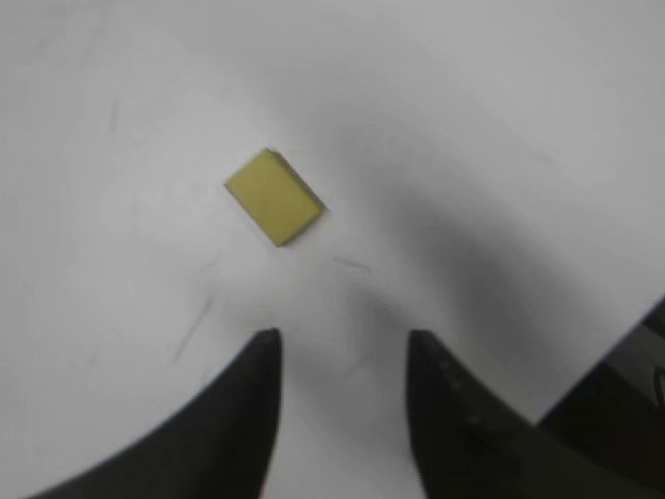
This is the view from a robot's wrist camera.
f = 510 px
**Need depth of the yellow eraser at (275, 197) from the camera.**
It's 19cm away.

**I'd like the distance from the camera to the white desk at (499, 125).**
The white desk at (499, 125) sits about 20cm away.

**i need the depth for point (376, 127)**
20cm, roughly.

**From the camera, how far is point (86, 306)?**
That's 20cm.

**distance point (349, 206) and the yellow eraser at (275, 197)**
3cm or so.

**So how far away from us is point (349, 206) in this picture?**
That's 20cm.

**Depth to point (47, 331), please.**
Looks like 20cm.

**Is point (621, 292) less than 13cm out from the lens? Reply YES or NO.**
NO.

